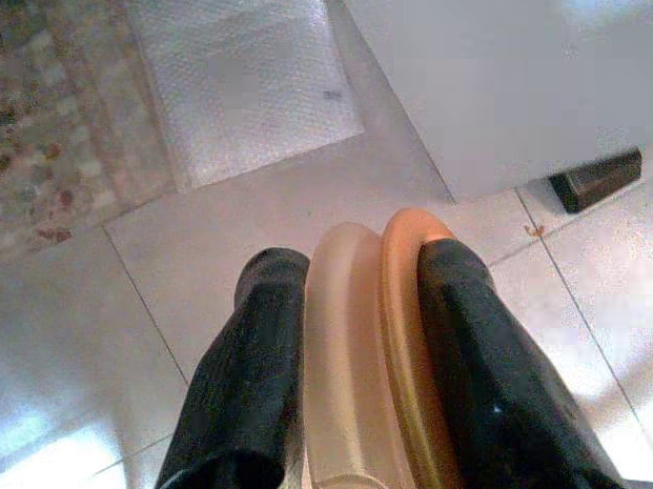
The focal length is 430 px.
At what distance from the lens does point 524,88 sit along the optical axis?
1.092 feet

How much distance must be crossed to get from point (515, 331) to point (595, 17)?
25.3 centimetres

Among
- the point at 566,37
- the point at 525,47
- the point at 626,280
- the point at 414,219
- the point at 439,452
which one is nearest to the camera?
the point at 439,452

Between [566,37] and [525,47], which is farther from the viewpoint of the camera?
[525,47]

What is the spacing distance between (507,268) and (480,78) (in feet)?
1.15

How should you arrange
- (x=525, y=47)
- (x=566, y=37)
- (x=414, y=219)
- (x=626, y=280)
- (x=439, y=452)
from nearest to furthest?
(x=439, y=452) → (x=414, y=219) → (x=566, y=37) → (x=525, y=47) → (x=626, y=280)

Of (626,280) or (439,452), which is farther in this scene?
(626,280)

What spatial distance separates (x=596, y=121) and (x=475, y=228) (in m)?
0.38

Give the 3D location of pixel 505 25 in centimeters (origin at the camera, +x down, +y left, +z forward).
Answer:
(-16.4, -13.4, 31.4)

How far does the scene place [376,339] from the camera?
0.08 m

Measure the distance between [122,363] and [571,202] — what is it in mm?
734

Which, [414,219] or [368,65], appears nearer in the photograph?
[414,219]

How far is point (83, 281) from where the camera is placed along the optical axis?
0.67m

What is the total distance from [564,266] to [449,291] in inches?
26.38

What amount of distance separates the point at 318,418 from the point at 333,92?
0.63 metres

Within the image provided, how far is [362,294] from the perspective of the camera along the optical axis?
0.269 feet

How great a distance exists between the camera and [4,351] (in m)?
0.67

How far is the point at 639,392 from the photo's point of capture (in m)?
0.64

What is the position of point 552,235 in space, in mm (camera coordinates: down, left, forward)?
(-15, -349, 648)

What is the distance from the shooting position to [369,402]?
2.71 inches

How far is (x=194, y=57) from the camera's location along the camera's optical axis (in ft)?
2.13

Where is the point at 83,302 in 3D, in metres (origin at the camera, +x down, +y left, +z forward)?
(0.091, 0.381, 0.667)

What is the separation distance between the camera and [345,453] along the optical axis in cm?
6.4
